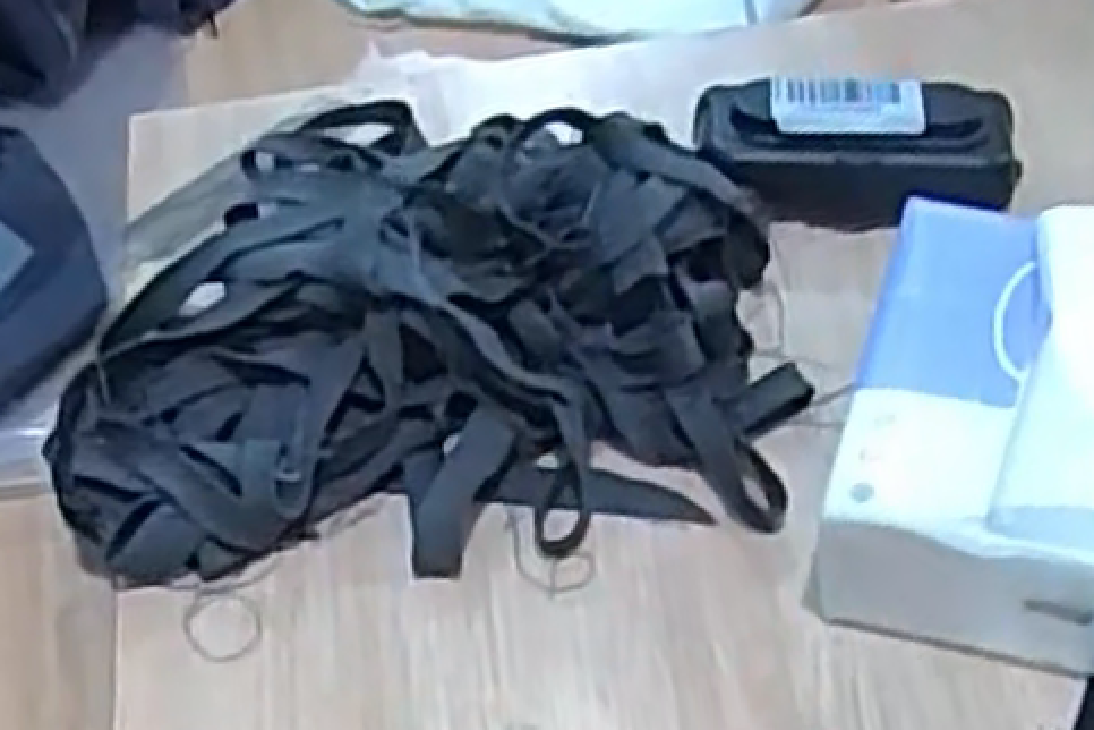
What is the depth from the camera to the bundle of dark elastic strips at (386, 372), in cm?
53.2
